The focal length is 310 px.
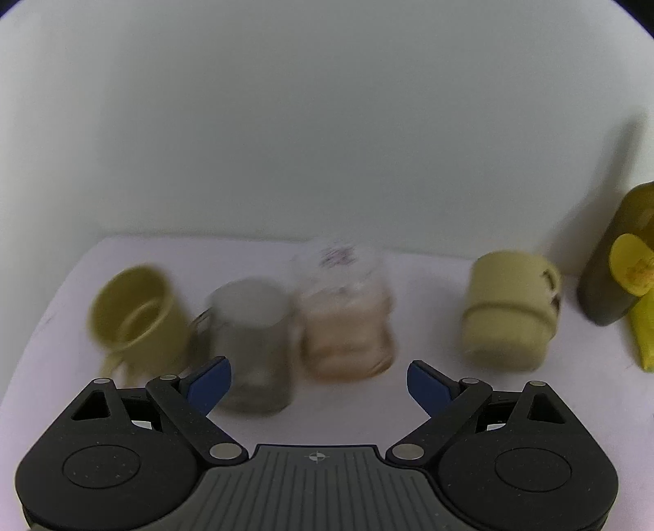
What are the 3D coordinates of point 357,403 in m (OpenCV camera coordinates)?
(0.022, 0.096, 0.217)

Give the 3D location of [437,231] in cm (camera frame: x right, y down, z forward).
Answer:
(12.9, -5.4, 34.2)

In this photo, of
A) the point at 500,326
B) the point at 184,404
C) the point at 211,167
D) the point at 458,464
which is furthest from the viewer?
the point at 211,167

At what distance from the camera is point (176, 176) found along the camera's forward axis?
34.0cm

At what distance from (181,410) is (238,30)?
0.330 meters

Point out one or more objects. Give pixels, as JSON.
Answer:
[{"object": "clear glass mug", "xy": [251, 343]}]

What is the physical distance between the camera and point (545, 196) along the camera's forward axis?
0.275 m

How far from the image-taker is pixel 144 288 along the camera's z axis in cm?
23.9

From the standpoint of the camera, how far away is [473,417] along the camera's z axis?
70mm

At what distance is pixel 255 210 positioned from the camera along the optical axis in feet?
1.197

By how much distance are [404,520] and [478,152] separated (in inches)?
12.46

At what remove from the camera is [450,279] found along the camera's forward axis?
31.0 cm

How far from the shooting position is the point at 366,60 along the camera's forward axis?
22.5 cm

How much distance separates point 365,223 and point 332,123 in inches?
4.95

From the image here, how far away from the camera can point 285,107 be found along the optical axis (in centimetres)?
27.9

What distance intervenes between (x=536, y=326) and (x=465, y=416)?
0.166 meters

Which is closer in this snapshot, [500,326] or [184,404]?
[184,404]

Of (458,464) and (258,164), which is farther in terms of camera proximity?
(258,164)
